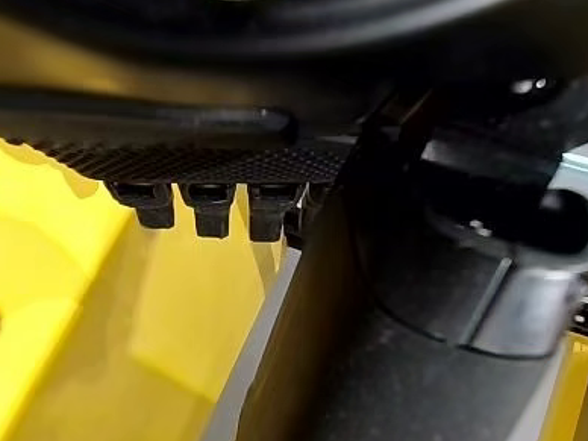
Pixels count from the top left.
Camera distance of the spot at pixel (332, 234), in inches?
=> 2.6 in
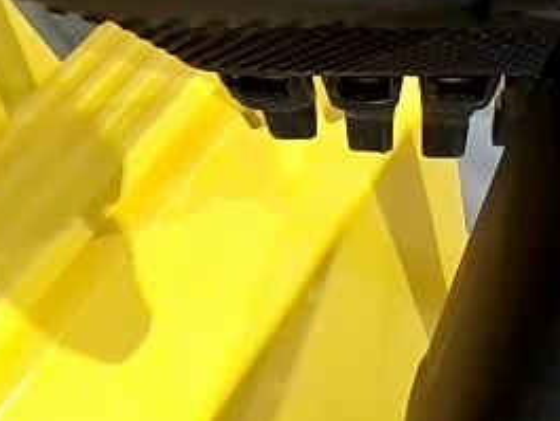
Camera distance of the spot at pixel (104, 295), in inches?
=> 8.0 in
